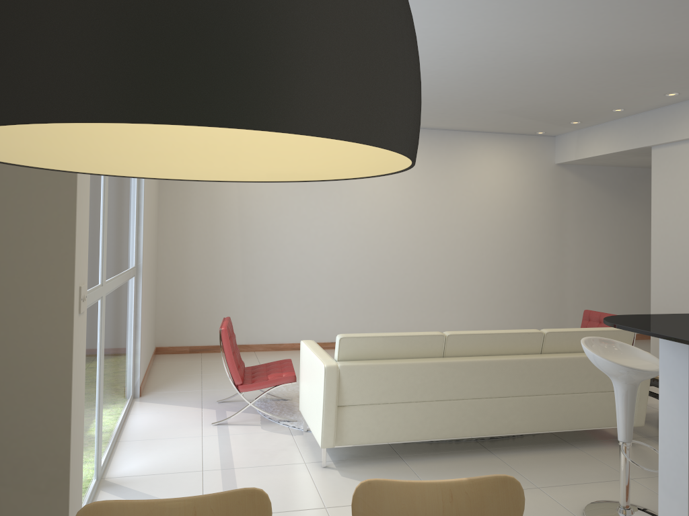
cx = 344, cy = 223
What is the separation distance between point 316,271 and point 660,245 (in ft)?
14.4

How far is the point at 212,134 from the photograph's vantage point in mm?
1092

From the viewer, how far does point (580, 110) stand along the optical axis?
24.2 ft

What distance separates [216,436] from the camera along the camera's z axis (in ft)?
15.4

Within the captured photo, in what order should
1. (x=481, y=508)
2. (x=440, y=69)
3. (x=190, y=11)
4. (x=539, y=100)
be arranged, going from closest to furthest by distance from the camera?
(x=190, y=11)
(x=481, y=508)
(x=440, y=69)
(x=539, y=100)

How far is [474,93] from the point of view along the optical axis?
6.59 metres

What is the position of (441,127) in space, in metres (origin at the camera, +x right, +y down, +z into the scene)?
(1.41, -1.39, 8.71)

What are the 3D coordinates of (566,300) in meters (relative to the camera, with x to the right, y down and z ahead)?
(3.45, 1.21, 9.25)

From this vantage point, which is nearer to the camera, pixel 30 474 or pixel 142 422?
pixel 30 474

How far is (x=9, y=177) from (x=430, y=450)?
351 centimetres

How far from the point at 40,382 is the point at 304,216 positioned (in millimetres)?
6197

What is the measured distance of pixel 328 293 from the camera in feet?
27.4

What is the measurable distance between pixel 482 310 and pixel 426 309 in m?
0.88

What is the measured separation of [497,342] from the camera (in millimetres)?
4331

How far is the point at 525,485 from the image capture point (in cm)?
387

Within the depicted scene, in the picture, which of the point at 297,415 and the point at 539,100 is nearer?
the point at 297,415

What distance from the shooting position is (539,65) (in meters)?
5.47

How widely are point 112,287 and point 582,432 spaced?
3900 mm

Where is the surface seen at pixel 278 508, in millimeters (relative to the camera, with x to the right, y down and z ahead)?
(-388, 1674, 3489)

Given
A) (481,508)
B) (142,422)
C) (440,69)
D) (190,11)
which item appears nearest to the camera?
(190,11)

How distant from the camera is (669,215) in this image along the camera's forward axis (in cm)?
708

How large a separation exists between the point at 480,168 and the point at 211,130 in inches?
323

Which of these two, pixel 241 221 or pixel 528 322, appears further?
pixel 528 322
